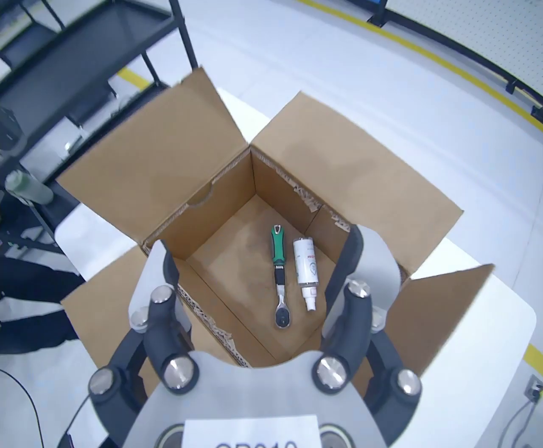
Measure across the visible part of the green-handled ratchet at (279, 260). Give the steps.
True size ≈ 19.4 cm
Endpoints: (278, 224), (283, 328)
Apparent size = sqrt((283 - 278)^2 + (328 - 224)^2) = 104 px
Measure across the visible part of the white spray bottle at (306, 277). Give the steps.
True size ≈ 13.4 cm
Endpoints: (302, 237), (311, 311)
Apparent size = sqrt((311 - 302)^2 + (311 - 237)^2) = 75 px
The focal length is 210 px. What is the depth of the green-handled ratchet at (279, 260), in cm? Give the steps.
Depth = focal length * true size / apparent size = 210 * 19.4 / 104 = 39.2 cm
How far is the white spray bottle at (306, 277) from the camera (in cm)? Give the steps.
Depth = focal length * true size / apparent size = 210 * 13.4 / 75 = 37.5 cm
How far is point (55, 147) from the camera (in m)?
1.246
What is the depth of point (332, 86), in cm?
139.8
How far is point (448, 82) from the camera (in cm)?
139.0
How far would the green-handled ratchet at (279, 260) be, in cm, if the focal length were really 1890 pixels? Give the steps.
Depth = focal length * true size / apparent size = 1890 * 19.4 / 104 = 352.6 cm
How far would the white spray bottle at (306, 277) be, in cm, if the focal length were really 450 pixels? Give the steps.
Depth = focal length * true size / apparent size = 450 * 13.4 / 75 = 80.4 cm
